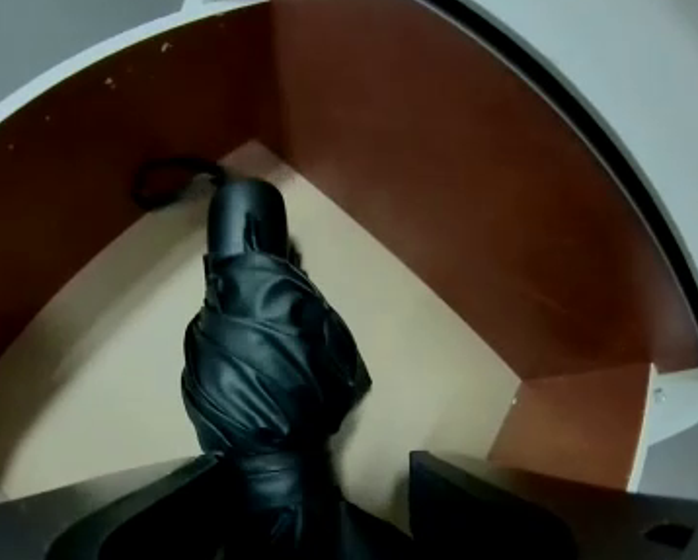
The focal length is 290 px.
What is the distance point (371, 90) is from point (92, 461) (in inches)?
8.94

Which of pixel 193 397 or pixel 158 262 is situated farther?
pixel 158 262

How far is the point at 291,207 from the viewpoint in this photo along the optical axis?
18.2cm

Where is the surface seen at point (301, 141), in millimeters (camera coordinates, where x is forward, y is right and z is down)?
(183, -29, -91)

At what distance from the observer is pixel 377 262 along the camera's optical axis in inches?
7.70

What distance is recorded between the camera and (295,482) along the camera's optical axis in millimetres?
90

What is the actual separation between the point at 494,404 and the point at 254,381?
0.575 ft

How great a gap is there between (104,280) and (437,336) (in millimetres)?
205

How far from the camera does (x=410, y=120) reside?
13.9cm

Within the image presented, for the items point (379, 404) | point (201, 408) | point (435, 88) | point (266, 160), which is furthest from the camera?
point (266, 160)

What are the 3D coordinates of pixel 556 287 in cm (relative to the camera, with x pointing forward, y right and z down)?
(14.8, 11.5, 0.2)

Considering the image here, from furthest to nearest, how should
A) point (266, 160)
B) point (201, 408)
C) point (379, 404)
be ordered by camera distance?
point (266, 160)
point (379, 404)
point (201, 408)

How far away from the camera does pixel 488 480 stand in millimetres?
69

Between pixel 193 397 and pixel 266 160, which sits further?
pixel 266 160

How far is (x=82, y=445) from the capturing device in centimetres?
9.3

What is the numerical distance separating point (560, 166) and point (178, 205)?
193mm

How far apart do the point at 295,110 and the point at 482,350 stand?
206 millimetres

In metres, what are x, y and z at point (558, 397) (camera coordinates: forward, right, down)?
(0.166, 0.140, 0.073)

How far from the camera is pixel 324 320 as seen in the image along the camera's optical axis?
0.112 m

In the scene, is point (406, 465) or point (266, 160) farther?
point (266, 160)

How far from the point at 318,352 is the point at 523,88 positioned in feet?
0.427

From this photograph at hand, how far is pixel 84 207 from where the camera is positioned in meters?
0.106

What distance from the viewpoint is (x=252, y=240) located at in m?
0.116
